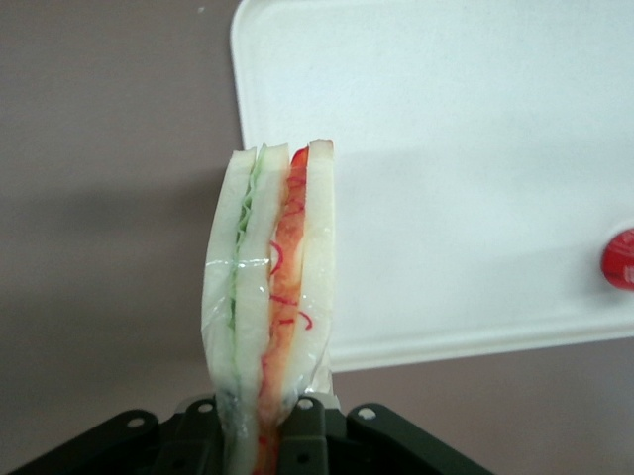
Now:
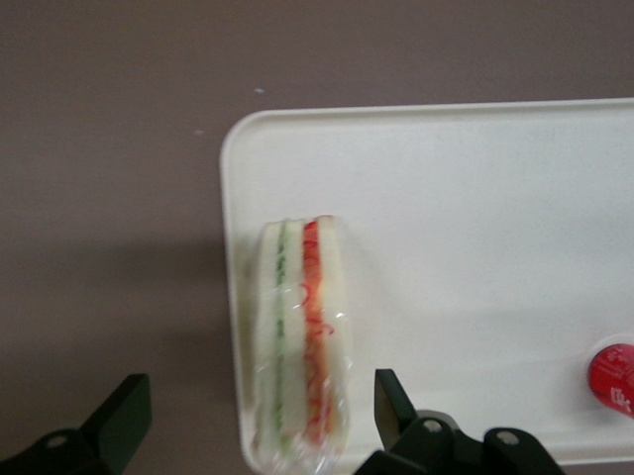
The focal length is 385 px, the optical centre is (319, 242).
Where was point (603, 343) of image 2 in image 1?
[619, 228]
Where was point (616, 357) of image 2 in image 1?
[632, 239]
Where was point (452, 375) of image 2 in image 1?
[471, 265]
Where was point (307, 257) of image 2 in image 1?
moved
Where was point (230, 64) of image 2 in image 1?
out of view
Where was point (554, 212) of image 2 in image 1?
[582, 91]
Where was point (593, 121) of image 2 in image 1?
out of view
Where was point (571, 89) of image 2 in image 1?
out of view
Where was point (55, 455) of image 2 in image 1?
on the gripper
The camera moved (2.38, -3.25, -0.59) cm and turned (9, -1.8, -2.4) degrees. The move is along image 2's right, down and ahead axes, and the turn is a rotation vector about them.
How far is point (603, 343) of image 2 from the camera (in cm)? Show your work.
Same point in image 1: (619, 228)
Lens distortion: small
With the camera's turn undone = (619, 228) rotated by (-9, 1.8, 2.4) degrees = (641, 302)
Parallax in y = 302 - 343 = -41 px
Pixels from centre = 302 - 242 = 60 px
Depth = (focal length * move down - pixels from centre * move ahead) / parallax = (385 * (-3.25) - 60 * (-0.59)) / (-41) = (-1251.25 - (-35.4)) / (-41) = -1215.85 / (-41) = 29.7 cm
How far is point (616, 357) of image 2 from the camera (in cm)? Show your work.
Same point in image 1: (632, 239)
Lens distortion: small
With the camera's turn undone = (632, 239) rotated by (-9, 1.8, 2.4) degrees = (656, 315)
Parallax in y = 315 - 357 = -42 px
Pixels from centre = 315 - 242 = 73 px
Depth = (focal length * move down - pixels from centre * move ahead) / parallax = (385 * (-3.25) - 73 * (-0.59)) / (-42) = (-1251.25 - (-43.07)) / (-42) = -1208.18 / (-42) = 28.8 cm
